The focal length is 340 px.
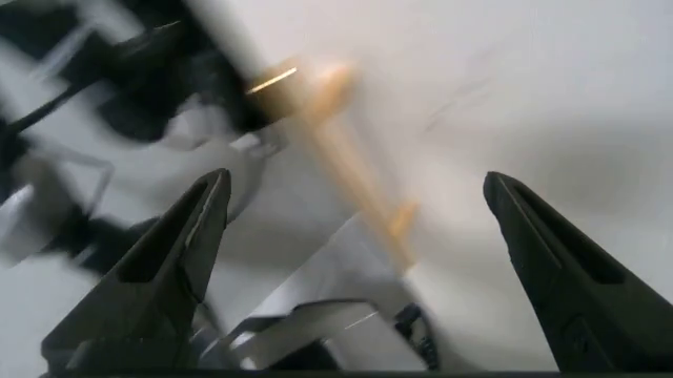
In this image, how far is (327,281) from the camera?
92.3 centimetres

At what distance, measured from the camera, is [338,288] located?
2.947 ft

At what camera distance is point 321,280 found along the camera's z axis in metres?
0.936

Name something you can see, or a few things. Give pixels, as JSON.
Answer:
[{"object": "blurred handle", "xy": [337, 147]}]

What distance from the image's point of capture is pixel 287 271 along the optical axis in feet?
3.192

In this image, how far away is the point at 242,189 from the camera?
2.606 ft

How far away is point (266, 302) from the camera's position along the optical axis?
39.65 inches

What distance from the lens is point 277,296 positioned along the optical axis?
996 mm

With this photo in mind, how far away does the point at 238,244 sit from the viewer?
856mm
